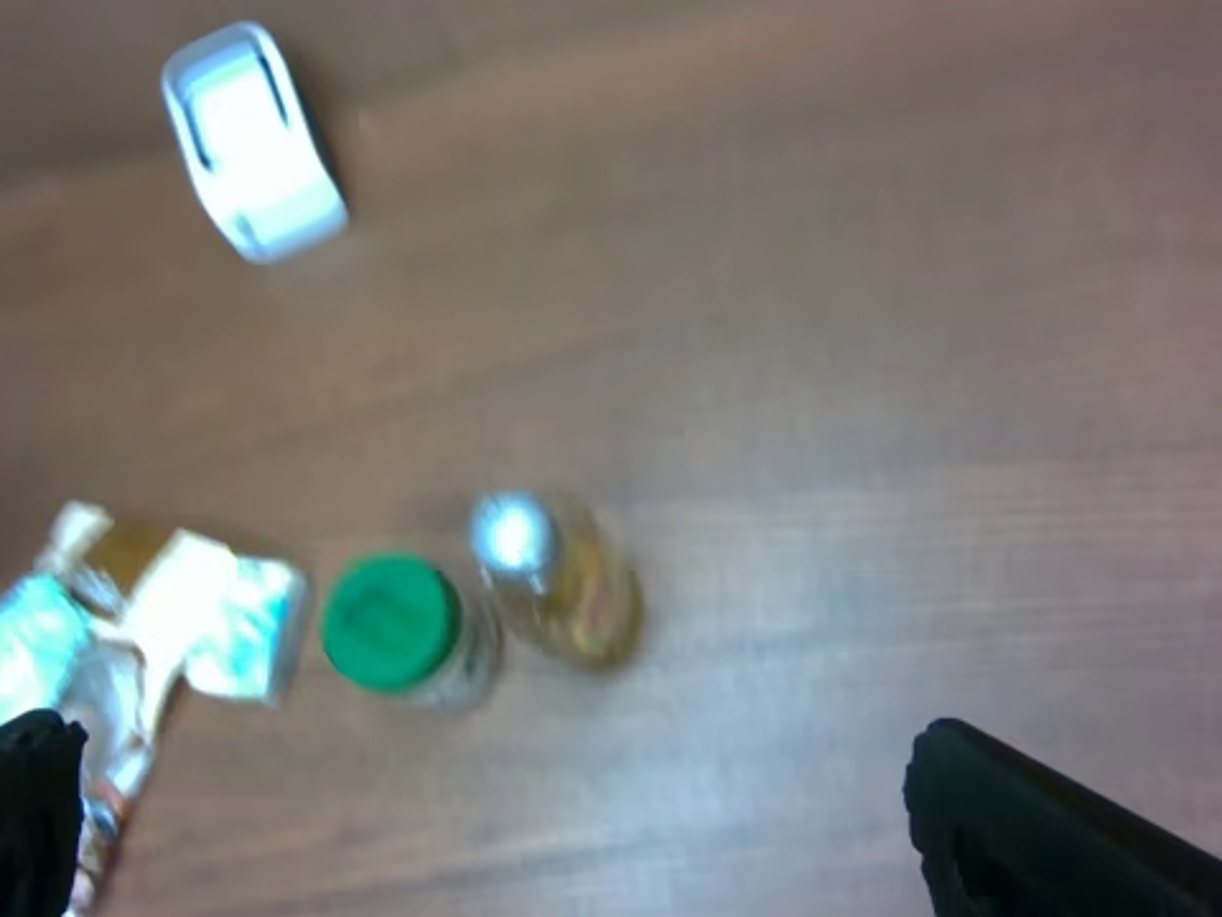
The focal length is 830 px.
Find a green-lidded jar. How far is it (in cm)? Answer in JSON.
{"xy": [411, 638], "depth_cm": 38.1}
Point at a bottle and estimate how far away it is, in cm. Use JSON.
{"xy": [558, 576], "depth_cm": 31.3}
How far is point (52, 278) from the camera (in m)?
0.69
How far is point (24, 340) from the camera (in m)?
0.67
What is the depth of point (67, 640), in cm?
47.5
